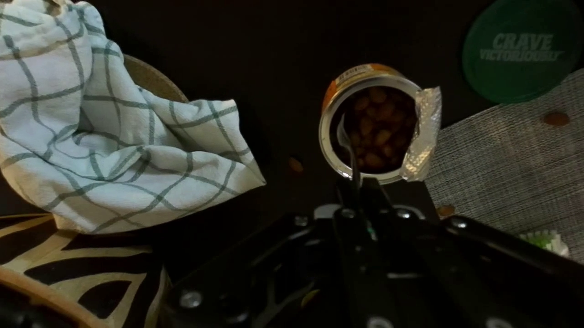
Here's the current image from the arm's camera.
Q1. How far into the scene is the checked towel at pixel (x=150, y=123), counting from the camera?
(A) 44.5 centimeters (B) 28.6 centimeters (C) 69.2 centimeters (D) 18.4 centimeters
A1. B

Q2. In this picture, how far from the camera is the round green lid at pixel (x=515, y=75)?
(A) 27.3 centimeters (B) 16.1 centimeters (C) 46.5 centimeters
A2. A

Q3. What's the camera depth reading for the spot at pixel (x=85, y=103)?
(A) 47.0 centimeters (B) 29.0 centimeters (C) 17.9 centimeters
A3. B

